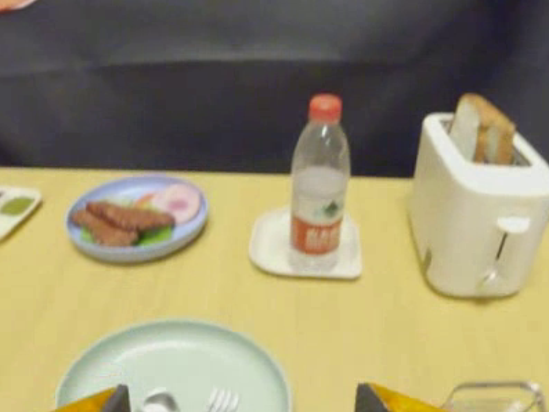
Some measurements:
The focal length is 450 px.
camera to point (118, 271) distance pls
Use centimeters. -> Approximately 51.6 cm.
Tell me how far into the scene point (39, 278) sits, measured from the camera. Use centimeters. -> 48.8 cm from the camera.
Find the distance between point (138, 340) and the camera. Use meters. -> Estimated at 0.391 m.
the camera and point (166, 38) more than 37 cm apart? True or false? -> true
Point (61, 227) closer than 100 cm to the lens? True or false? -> true
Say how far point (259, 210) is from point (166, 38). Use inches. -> roughly 15.7 in
